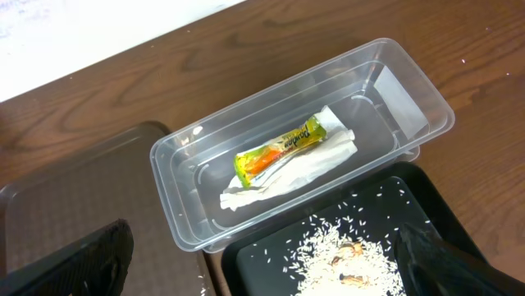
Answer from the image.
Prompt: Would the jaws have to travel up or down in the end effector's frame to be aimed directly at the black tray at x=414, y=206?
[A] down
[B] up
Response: [A] down

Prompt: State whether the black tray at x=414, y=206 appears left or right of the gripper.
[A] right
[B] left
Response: [A] right

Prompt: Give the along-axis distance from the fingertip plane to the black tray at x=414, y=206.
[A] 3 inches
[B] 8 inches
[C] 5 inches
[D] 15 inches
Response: [B] 8 inches

